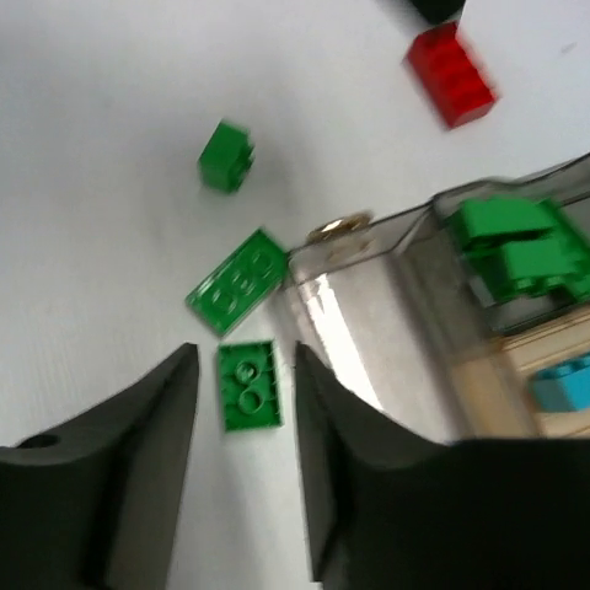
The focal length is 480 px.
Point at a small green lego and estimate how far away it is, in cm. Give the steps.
Position in the image: (248, 385)
Opposite edges: (243, 343), (253, 429)
Size in the image = sqrt((253 - 243)^2 + (429 - 343)^2) = 87 px
Physical size: about 4.7 cm
Distance = focal length * physical size / size in the image = 480 * 4.7 / 87 = 25.9 cm
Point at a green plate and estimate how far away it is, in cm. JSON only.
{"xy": [237, 280], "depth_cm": 28.9}
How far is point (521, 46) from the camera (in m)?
0.345
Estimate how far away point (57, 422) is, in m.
0.276
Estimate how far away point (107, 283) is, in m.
0.295
